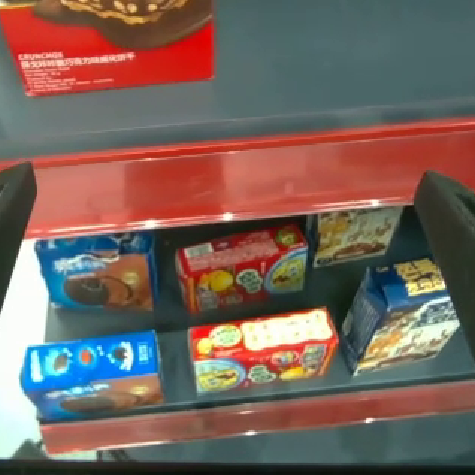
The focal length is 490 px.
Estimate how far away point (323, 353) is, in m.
0.467
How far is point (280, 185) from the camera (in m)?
0.214
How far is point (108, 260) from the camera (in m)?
0.511
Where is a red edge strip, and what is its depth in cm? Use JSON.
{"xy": [368, 407], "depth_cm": 49.5}
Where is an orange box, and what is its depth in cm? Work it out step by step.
Location: (268, 348)
Edge pixels: (194, 361), (337, 339)
Span in the image = sqrt((337 - 194)**2 + (361 - 339)**2) = 145 px
Actual span ~ 13.5 cm
Depth = focal length * actual span / span in the image = 490 * 13.5 / 145 = 45.6 cm
